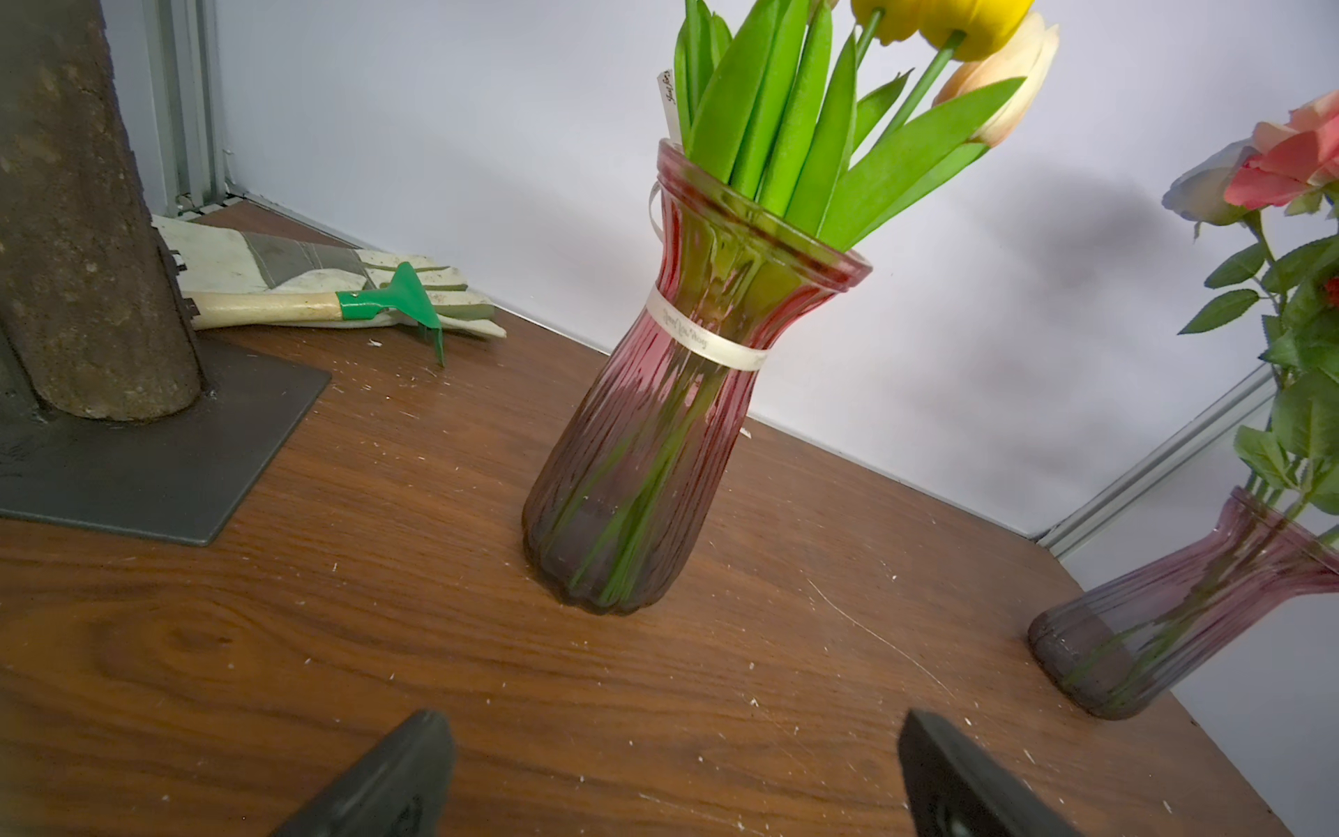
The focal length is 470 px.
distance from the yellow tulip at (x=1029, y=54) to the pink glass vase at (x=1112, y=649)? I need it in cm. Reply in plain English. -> roughly 48.9 cm
